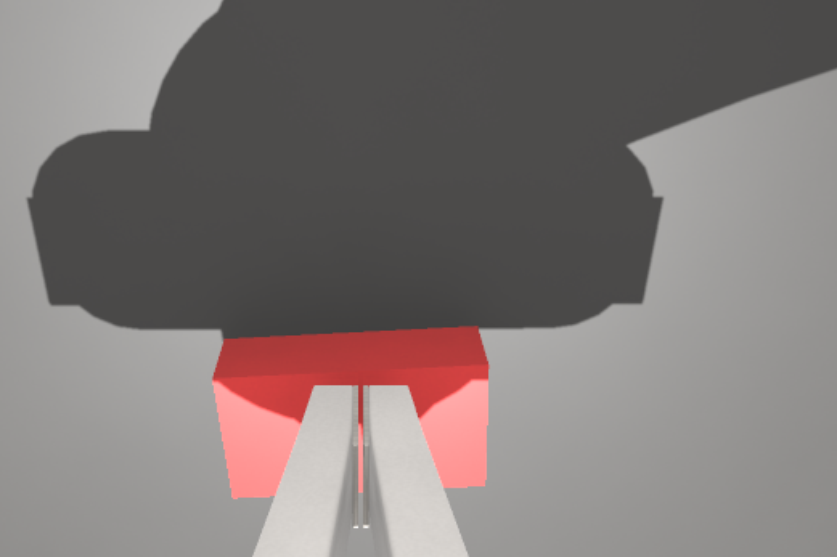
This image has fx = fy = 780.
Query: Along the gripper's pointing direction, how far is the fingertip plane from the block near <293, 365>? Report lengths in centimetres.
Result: Around 1.1 centimetres.
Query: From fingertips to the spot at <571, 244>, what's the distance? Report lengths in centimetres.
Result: Around 6.3 centimetres.
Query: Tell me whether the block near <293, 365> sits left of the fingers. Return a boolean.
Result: True
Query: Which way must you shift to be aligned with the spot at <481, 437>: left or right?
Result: Right.
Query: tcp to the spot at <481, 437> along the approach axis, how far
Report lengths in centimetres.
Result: Around 0.7 centimetres.
